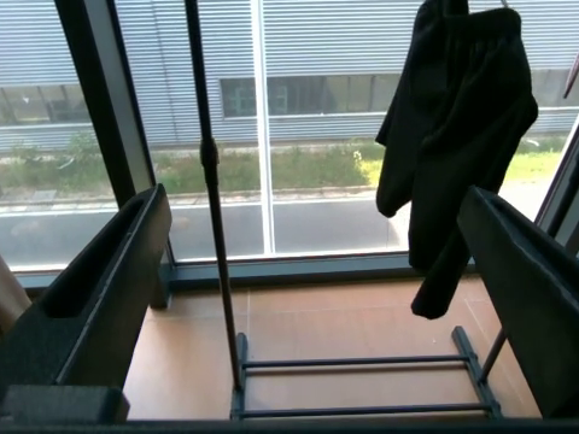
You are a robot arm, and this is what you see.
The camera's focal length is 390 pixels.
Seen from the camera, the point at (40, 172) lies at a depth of 115cm.
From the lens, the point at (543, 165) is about 122cm away.
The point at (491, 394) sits 100cm from the camera.
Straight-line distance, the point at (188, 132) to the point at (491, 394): 106cm.
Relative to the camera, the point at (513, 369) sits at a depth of 108cm.
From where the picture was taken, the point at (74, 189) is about 118cm away.
